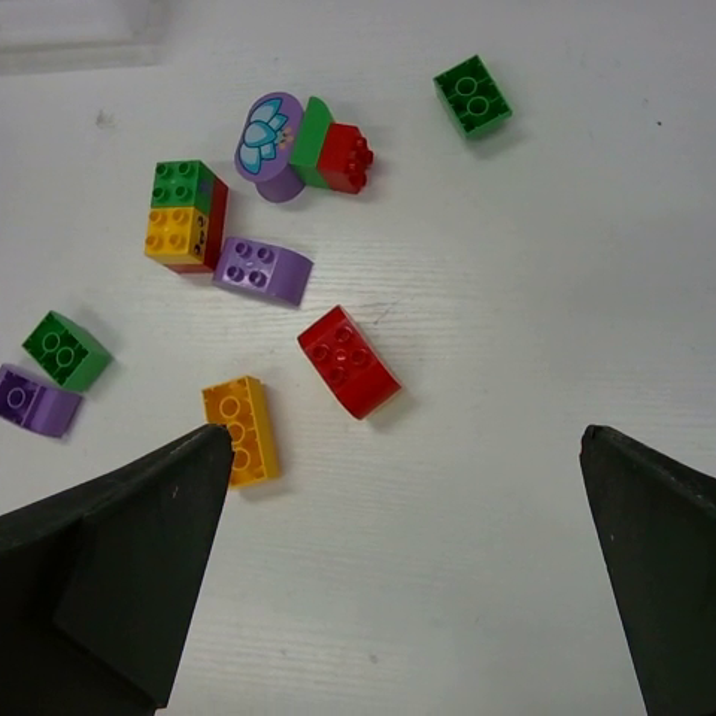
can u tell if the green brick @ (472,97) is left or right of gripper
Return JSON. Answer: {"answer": "right"}
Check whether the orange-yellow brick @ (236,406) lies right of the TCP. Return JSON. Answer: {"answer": false}
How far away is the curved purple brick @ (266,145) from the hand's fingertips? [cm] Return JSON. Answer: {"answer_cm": 28.1}
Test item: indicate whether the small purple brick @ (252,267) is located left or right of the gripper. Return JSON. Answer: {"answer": "left"}
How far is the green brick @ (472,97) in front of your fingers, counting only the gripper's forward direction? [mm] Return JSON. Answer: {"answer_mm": 279}
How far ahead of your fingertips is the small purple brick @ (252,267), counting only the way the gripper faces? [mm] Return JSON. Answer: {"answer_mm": 201}
